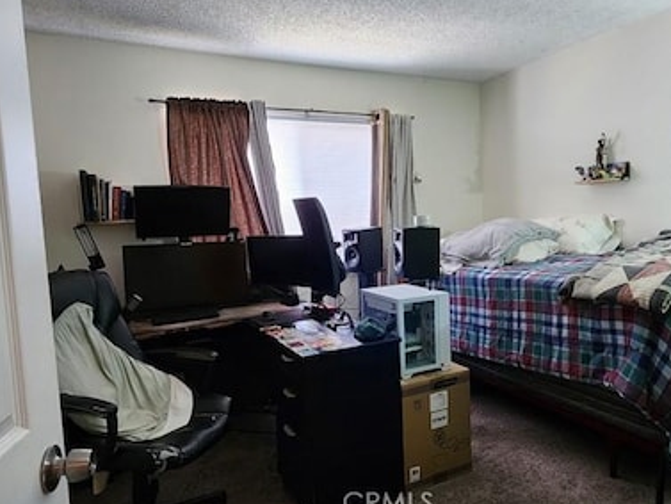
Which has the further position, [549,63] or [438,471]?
[549,63]

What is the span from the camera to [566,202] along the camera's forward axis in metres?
3.88

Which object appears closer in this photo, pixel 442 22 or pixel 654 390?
pixel 654 390

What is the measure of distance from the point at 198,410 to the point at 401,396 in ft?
2.73

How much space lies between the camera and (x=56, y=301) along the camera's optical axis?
208cm

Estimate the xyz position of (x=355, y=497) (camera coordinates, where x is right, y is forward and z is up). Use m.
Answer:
(0.08, 2.02, -0.96)

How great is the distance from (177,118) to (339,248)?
1369mm

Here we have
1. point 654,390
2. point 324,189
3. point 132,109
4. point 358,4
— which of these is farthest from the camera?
point 324,189

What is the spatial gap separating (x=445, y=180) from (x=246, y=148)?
182 cm

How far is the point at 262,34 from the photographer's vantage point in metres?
3.19

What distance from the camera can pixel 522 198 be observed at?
167 inches

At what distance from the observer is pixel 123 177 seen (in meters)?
3.35

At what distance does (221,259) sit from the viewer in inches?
124

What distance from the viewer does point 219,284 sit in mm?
3156

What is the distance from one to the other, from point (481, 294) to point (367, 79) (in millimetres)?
2053

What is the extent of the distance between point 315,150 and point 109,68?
4.78 ft

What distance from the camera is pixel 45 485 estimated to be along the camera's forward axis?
0.76 m

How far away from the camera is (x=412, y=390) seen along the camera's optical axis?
215cm

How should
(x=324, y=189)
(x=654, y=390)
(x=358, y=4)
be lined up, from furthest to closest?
1. (x=324, y=189)
2. (x=358, y=4)
3. (x=654, y=390)

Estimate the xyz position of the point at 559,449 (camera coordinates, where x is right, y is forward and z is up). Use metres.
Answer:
(1.10, 2.47, -0.96)

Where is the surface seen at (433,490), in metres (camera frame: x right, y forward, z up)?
(0.42, 2.19, -1.02)

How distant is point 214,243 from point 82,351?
3.97ft

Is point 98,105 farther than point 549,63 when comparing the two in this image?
No
